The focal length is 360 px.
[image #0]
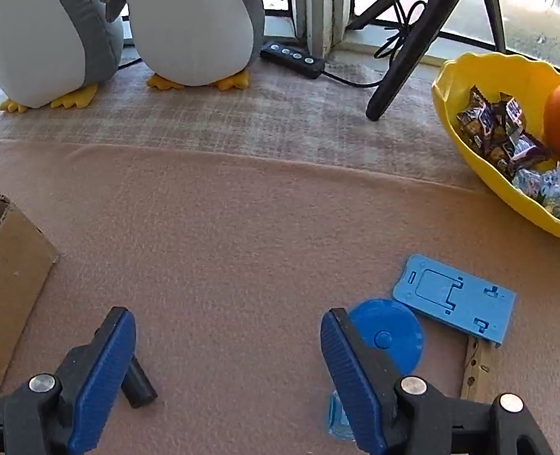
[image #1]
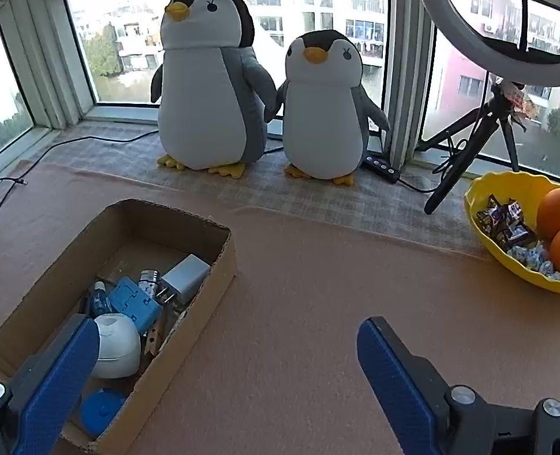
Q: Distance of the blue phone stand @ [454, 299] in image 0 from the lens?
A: 19.6 cm.
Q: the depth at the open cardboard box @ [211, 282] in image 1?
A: 33.6 cm.
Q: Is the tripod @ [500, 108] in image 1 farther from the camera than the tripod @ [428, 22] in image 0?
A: Yep.
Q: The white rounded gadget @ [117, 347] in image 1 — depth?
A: 27.3 cm.
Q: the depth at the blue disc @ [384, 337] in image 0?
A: 18.4 cm.
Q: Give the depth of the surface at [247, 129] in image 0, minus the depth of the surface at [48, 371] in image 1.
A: 22.2 cm.
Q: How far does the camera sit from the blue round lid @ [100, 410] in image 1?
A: 26.3 cm.
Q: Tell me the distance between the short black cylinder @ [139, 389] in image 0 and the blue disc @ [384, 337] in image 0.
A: 13.6 cm.
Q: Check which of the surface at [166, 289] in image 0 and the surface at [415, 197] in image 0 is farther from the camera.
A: The surface at [415, 197] in image 0.
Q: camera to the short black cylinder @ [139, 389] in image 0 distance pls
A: 16.7 cm.
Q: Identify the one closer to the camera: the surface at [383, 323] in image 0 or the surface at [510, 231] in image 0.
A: The surface at [383, 323] in image 0.
